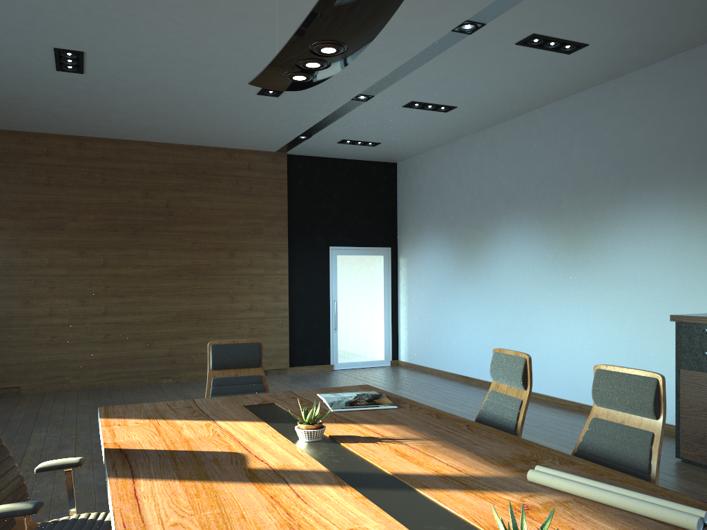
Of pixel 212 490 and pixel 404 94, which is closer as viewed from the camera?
pixel 212 490

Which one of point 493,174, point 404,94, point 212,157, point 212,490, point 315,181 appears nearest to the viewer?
point 212,490

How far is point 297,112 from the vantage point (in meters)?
7.81

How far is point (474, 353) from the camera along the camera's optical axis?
906 centimetres

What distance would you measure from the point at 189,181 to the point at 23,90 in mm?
3007

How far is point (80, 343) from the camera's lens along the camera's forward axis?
898 cm

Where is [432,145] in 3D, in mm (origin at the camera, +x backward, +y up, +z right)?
(-9820, 2366, 1269)

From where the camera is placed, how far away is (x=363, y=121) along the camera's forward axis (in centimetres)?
830

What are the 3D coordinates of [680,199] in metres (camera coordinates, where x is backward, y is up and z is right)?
(-5.92, 0.91, 3.16)

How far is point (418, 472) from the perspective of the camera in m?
2.35

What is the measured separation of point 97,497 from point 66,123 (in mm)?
5766

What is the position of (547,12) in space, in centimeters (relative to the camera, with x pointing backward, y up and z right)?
(-498, 229, 158)

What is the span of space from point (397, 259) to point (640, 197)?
17.5 feet

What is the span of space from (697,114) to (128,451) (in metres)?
5.73

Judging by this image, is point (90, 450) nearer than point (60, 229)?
Yes

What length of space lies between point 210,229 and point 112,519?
26.4ft

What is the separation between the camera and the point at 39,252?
8.75 meters

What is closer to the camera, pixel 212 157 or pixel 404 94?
pixel 404 94

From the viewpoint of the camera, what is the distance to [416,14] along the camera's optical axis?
4985 mm

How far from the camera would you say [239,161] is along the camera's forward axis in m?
9.90

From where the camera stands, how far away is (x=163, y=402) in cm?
378

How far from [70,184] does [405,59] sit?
551 cm

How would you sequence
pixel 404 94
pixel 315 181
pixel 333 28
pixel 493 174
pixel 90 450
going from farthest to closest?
pixel 315 181, pixel 493 174, pixel 404 94, pixel 90 450, pixel 333 28
